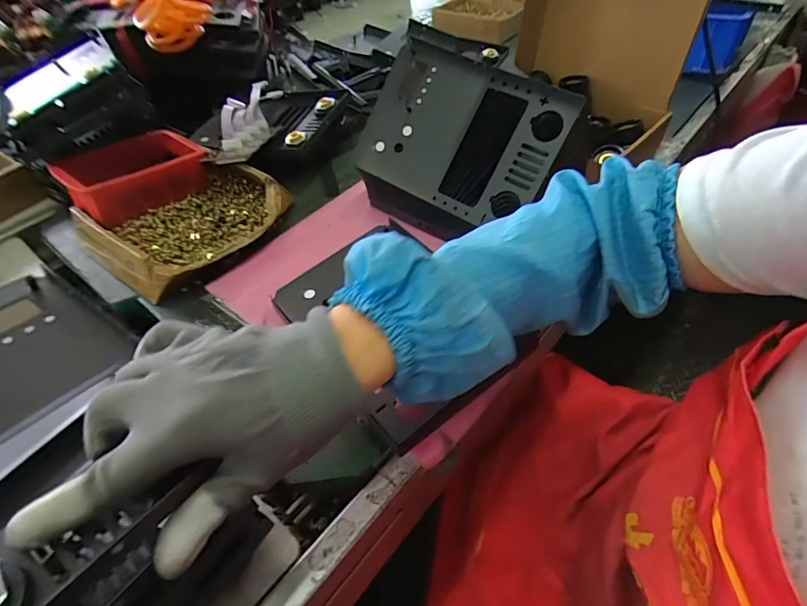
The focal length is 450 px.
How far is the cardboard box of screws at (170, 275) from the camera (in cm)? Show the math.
Endpoints: (89, 255), (292, 197)
Actual size ≈ 25.0 cm
Apparent size = √((292 − 89)² + (255 − 197)²) = 211 px
Depth = focal length × actual size ÷ apparent size = 450 × 25.0 ÷ 211 = 53.3 cm
